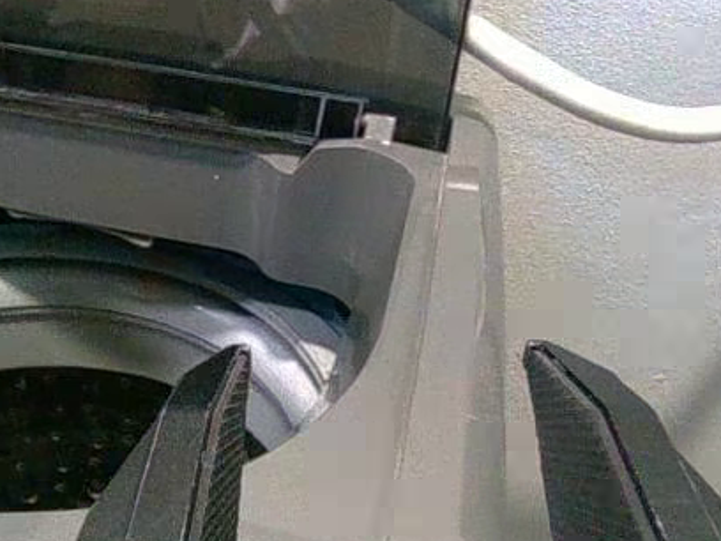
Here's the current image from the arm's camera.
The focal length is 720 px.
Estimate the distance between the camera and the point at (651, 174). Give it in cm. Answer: 53.9 centimetres
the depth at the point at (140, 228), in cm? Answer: 42.8 centimetres
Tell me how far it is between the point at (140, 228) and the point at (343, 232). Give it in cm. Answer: 13.6 centimetres
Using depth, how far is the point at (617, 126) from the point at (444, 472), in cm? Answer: 26.1 centimetres
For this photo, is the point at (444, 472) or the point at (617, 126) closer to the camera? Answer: the point at (444, 472)
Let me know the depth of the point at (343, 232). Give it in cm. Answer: 37.6 centimetres
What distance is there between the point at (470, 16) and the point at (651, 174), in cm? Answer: 23.5 centimetres
